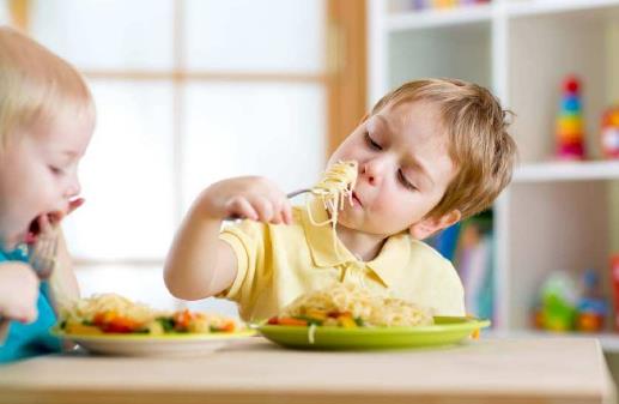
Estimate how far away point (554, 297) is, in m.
3.311
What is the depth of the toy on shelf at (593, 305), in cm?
327.8
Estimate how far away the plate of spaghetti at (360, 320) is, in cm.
141.8
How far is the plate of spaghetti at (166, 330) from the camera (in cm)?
136.4
